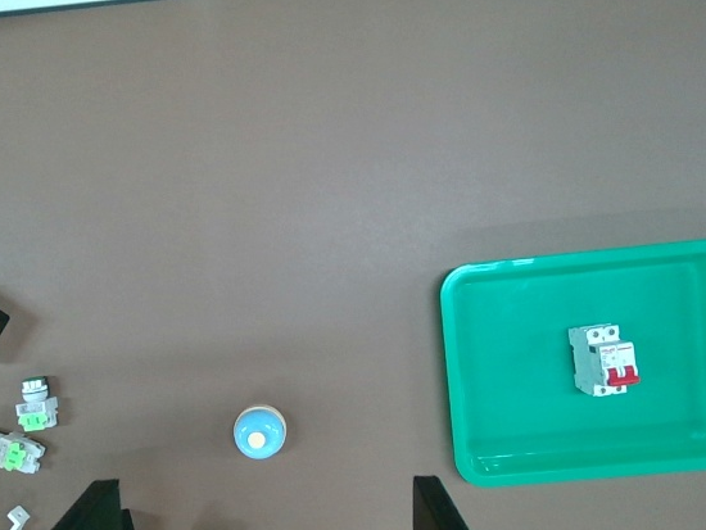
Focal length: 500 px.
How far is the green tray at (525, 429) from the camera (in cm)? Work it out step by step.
True size ≈ 26.5 cm
Edges: (572, 254), (591, 476)
Size in pixels = √((591 - 572)² + (476 - 254)²) = 223 px
Depth = focal length × true size / size in pixels = 500 × 26.5 / 223 = 59.4 cm
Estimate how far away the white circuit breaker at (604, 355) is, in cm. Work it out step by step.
True size ≈ 7.6 cm
Edges: (600, 325), (609, 394)
Size in pixels = √((609 - 600)² + (394 - 325)²) = 70 px
Depth = focal length × true size / size in pixels = 500 × 7.6 / 70 = 54.3 cm
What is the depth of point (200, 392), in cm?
62.1
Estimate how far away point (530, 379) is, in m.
0.60
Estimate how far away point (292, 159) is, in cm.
59.9
